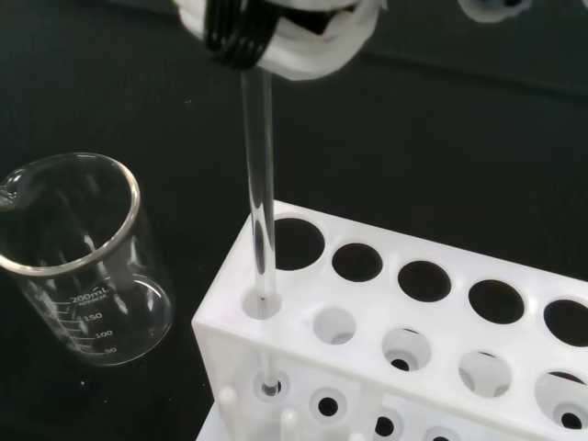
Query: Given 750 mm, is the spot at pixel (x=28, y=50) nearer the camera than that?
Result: yes
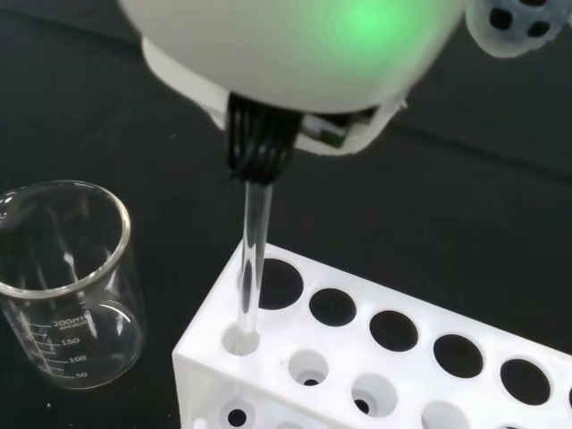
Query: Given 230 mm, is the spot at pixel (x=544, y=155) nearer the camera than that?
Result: no
